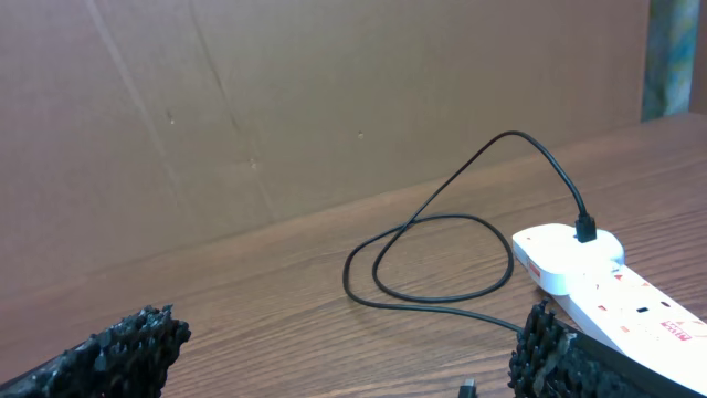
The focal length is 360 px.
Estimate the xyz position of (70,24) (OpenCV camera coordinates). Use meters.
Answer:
(-0.416, -0.256, 0.527)

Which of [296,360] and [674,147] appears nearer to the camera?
[296,360]

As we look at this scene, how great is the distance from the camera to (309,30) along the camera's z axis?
54.5 cm

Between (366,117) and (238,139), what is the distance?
21.8 cm

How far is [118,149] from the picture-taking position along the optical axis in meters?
0.60

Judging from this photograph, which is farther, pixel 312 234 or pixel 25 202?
pixel 25 202

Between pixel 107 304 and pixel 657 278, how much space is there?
70.0cm

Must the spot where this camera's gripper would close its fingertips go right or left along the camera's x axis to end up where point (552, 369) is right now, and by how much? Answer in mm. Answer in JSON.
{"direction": "right", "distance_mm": 46}

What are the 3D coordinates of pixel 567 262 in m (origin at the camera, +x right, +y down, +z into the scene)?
(0.180, 0.054, 0.296)

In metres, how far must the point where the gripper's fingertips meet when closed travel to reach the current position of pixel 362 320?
0.29

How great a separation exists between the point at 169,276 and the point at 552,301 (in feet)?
1.78

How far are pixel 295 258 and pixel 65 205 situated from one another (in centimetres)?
44.7

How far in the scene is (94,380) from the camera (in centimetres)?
6.6

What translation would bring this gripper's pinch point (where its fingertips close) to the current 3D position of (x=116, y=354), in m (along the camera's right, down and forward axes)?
(-0.047, -0.003, -0.024)

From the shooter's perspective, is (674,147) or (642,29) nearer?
(674,147)

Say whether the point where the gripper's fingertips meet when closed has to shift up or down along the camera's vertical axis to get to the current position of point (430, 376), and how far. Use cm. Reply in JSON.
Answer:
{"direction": "down", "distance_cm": 11.1}

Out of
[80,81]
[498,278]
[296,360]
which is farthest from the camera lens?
[80,81]

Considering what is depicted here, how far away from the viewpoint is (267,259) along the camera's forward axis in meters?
0.54

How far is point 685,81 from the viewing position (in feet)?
1.97

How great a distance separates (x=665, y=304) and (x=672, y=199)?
0.22m

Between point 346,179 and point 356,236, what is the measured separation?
137 millimetres

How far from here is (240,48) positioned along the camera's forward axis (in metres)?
0.55

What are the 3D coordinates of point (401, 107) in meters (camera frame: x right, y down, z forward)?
(0.085, -0.149, 0.595)

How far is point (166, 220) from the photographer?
2.141 ft

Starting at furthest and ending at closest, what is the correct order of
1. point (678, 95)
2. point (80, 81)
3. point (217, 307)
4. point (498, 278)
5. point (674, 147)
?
point (678, 95), point (80, 81), point (674, 147), point (217, 307), point (498, 278)

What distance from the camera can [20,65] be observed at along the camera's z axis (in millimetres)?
544

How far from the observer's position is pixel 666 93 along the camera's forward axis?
2.006ft
